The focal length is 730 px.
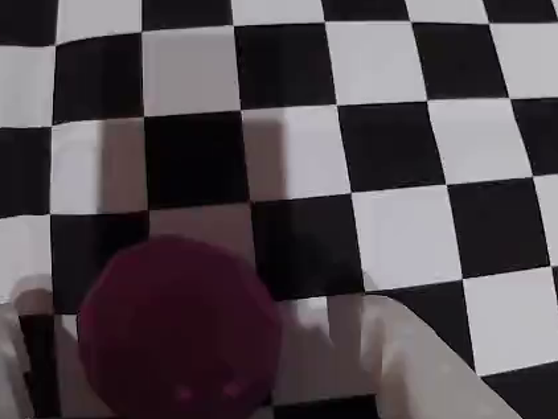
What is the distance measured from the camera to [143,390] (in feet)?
0.355

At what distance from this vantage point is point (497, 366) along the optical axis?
0.449 ft

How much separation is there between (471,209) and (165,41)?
0.075 m

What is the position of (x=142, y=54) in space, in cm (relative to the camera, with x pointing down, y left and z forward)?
(-3.4, 3.0, 15.3)

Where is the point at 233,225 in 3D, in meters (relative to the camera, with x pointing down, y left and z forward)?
(0.003, 0.009, 0.143)

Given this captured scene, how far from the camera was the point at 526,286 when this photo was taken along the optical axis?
14.2cm

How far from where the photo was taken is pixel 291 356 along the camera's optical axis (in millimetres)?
136

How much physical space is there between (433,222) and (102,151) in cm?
6.9

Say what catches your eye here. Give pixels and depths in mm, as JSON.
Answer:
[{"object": "pink ball", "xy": [179, 339], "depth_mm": 108}]

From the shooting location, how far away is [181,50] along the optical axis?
15.4 centimetres

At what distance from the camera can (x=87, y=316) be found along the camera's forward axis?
0.113 metres

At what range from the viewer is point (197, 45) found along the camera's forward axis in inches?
6.10

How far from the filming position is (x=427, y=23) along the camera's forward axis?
161 mm

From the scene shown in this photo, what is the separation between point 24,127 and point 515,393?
4.56 inches

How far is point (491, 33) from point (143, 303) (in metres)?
0.104
